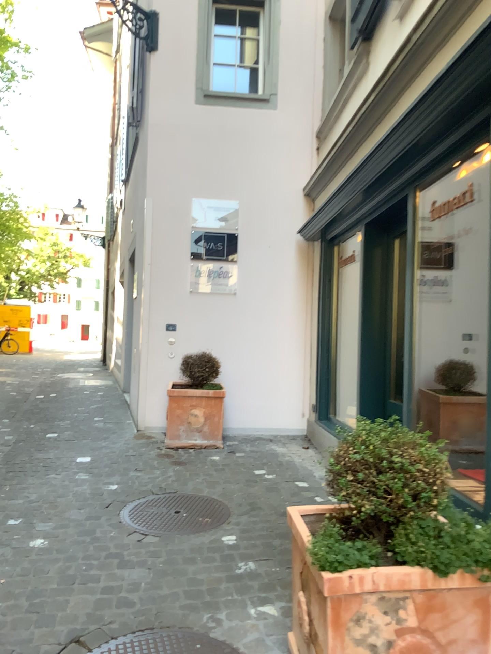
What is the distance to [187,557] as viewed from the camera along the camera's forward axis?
113 inches

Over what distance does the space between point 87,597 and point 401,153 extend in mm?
2767

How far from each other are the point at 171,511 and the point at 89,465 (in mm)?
1209

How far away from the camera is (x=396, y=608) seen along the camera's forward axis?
64.1 inches

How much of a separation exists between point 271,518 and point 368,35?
3501 mm

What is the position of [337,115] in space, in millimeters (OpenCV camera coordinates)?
(796, -1841, 4766)

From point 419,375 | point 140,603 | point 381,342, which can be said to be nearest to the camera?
point 140,603

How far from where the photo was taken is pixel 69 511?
3453 mm

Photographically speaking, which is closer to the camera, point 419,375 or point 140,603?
point 140,603

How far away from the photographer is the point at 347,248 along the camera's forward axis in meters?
4.89

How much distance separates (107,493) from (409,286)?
2460 millimetres

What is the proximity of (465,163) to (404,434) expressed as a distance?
1543mm

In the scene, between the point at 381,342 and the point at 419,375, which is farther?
the point at 381,342

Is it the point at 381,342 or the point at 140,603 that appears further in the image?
the point at 381,342

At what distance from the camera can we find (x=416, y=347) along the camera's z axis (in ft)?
11.0

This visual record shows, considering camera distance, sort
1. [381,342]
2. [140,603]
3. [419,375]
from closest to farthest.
[140,603]
[419,375]
[381,342]

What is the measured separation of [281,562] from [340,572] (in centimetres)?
132

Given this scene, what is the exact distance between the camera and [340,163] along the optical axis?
4.59m

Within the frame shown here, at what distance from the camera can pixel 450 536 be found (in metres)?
1.67

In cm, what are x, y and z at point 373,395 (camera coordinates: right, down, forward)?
(102, 57, 437)

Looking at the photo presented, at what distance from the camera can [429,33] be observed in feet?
9.25

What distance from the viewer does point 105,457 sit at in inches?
183

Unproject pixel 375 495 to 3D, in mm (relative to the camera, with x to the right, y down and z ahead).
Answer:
(422, 557, 1776)
